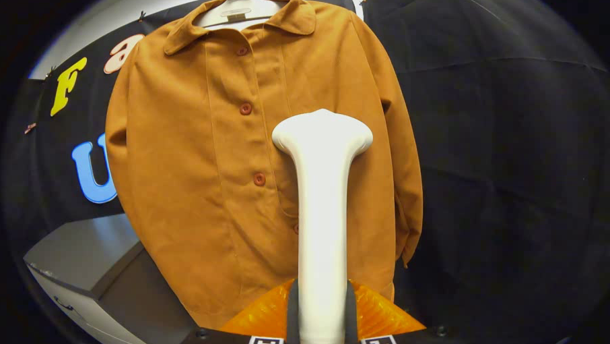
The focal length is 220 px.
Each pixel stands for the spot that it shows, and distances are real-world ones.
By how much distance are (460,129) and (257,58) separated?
54.5 centimetres

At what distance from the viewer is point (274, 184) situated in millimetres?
265

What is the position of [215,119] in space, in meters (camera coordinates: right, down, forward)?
(-0.110, -0.076, 0.250)

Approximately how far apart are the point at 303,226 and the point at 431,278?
30.77 inches

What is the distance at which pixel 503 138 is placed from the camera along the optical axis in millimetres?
362

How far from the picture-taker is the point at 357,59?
0.914 ft

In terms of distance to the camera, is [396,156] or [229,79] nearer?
[229,79]

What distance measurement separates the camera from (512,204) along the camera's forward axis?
1.148 ft

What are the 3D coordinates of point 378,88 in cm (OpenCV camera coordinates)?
(10.3, -14.2, 28.9)

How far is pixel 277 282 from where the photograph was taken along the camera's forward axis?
10.50 inches

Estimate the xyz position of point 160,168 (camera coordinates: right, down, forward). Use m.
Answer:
(-0.184, -0.010, 0.238)

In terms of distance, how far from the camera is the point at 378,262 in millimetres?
288

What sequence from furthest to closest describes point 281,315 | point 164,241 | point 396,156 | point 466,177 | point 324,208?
1. point 466,177
2. point 396,156
3. point 164,241
4. point 324,208
5. point 281,315

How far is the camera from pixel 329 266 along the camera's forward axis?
0.114 meters

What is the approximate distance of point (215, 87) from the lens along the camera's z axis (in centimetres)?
24.7

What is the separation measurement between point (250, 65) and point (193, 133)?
125 millimetres

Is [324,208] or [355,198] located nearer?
[324,208]

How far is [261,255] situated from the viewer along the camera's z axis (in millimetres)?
262

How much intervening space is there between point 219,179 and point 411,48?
784 mm

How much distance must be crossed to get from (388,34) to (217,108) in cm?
85.6

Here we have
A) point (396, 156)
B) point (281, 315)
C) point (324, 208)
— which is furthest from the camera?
point (396, 156)

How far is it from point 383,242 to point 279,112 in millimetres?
246

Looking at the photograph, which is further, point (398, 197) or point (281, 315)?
point (398, 197)
